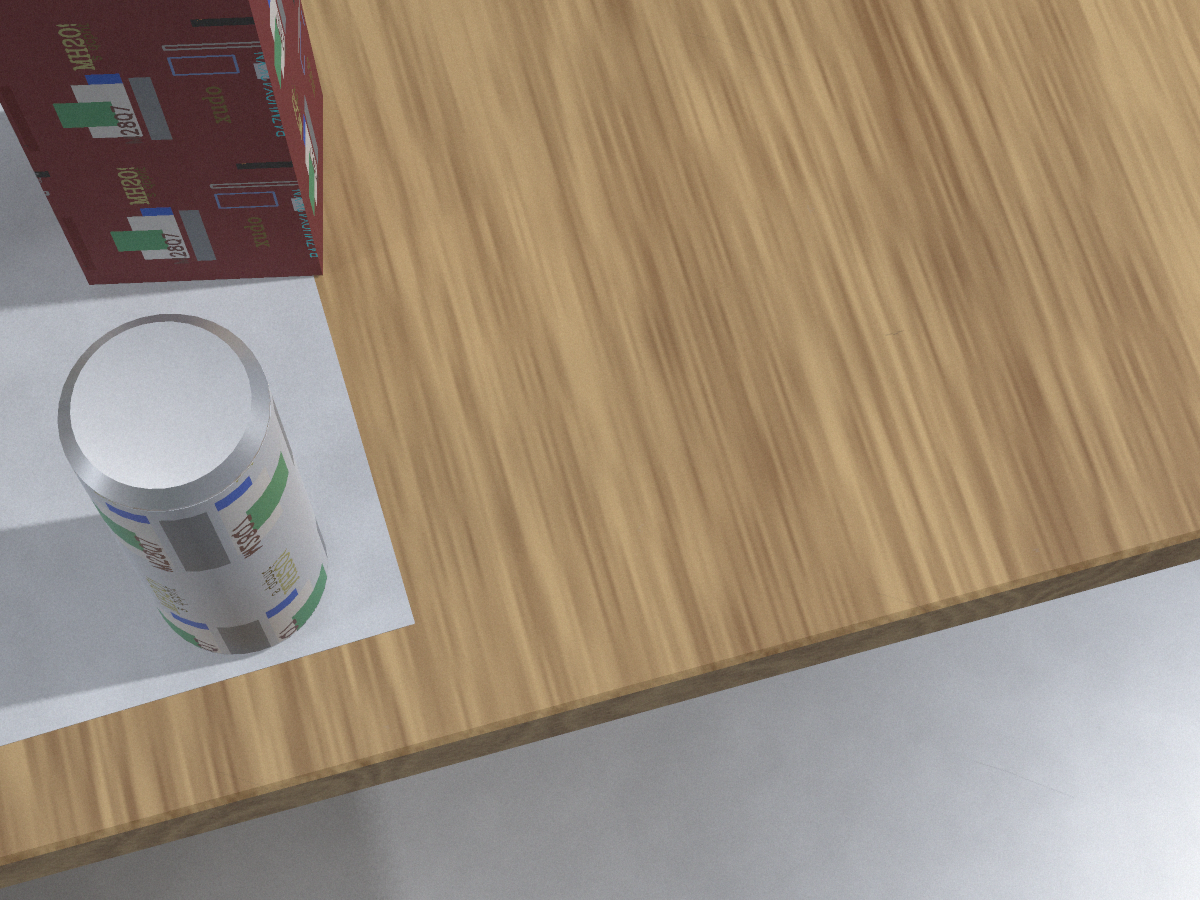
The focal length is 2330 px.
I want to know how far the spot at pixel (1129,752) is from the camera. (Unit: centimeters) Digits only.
144.7

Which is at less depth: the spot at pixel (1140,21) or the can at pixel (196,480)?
can at pixel (196,480)

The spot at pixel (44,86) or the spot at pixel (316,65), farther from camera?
spot at pixel (316,65)

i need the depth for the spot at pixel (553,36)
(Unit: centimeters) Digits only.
77.0

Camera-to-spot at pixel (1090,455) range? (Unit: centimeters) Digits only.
71.4

